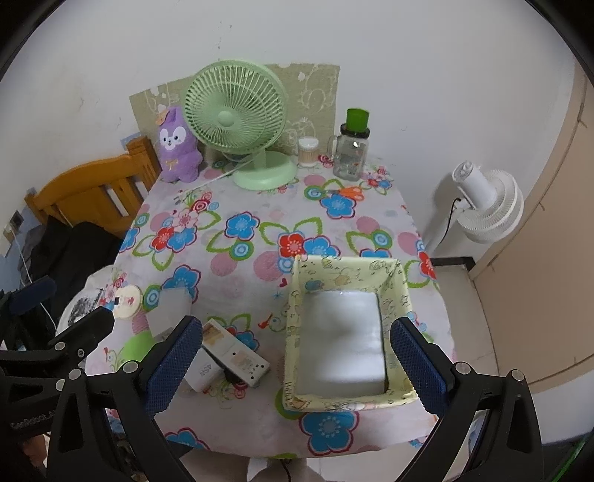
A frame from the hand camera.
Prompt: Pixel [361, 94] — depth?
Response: approximately 49.6 cm

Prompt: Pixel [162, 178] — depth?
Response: approximately 60.4 cm

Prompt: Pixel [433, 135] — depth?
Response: approximately 57.3 cm

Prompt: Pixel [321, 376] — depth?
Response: approximately 29.9 cm

